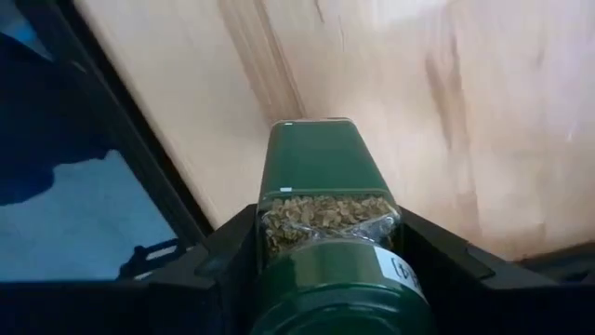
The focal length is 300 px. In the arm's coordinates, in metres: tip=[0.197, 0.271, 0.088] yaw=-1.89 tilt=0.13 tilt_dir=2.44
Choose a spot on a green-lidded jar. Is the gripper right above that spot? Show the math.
Green-lidded jar: at (320, 201)
Going straight down, the gripper lands at: (322, 128)
Error right in the picture ≈ -0.004 m
Error up in the picture ≈ 0.018 m, ignoring height (the point only appears below the landing spot because of the viewpoint)
Picture right, in the arm's axes = (cos(yaw), sin(yaw)) = (cos(-1.89), sin(-1.89)) = (-0.314, -0.949)
Picture up, in the arm's axes = (-sin(yaw), cos(yaw)) = (0.949, -0.314)
Move = error right × picture right + error up × picture up = -0.004 × (-0.314, -0.949) + 0.018 × (0.949, -0.314) = (0.018, -0.002) m
Target = tip + move = (0.197, 0.271) + (0.018, -0.002) = (0.215, 0.269) m
Distance to move = √(0.018² + (-0.002)²) = 0.018 m
Lined up (within 0.02 m)? 0.018 < 0.02, so yes
